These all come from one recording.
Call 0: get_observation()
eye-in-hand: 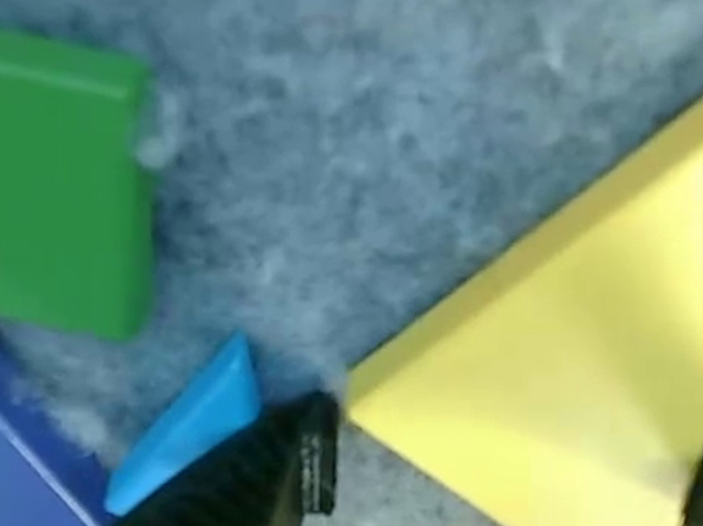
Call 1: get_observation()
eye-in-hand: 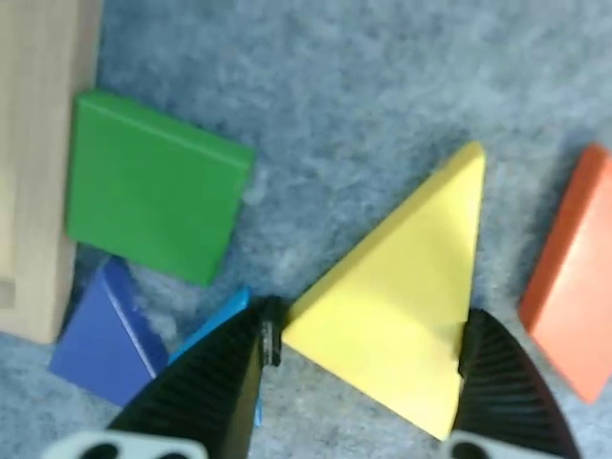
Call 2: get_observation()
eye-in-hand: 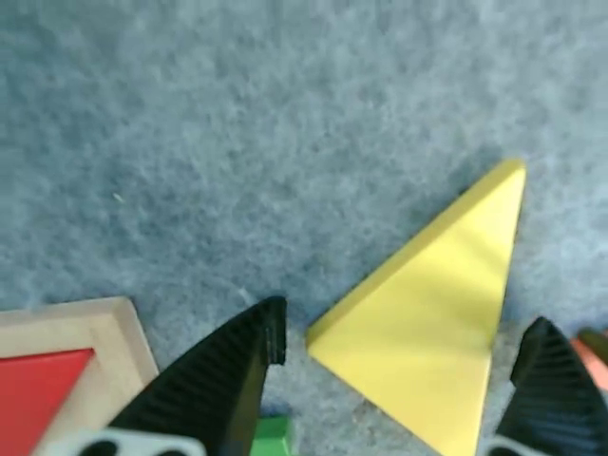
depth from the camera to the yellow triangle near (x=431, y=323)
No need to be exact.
113mm.
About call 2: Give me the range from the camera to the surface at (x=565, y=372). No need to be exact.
90mm.
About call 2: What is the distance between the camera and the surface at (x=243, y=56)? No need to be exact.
95mm.
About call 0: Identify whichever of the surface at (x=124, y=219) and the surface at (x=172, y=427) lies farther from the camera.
The surface at (x=172, y=427).
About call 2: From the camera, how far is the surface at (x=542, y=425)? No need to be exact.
78mm.
